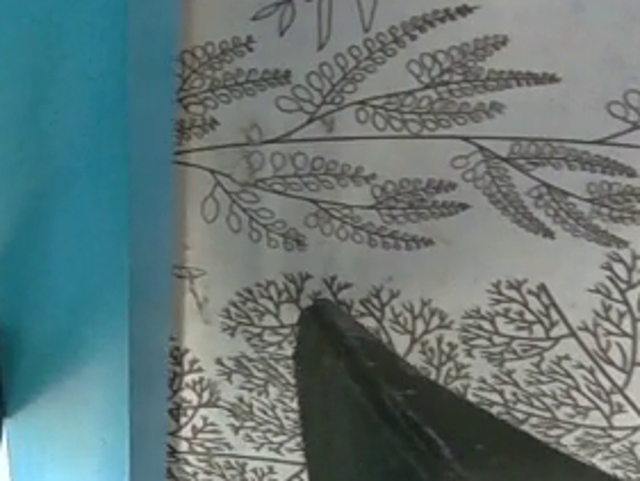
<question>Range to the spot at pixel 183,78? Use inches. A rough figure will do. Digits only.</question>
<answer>5</answer>
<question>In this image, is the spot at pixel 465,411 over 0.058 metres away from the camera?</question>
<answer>Yes</answer>
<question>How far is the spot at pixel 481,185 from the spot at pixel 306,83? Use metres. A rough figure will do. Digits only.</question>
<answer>0.03</answer>
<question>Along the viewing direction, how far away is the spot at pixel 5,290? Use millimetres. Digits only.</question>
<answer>128</answer>
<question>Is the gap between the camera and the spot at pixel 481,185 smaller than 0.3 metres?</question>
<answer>Yes</answer>
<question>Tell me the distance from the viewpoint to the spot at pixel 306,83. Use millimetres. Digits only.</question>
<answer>133</answer>
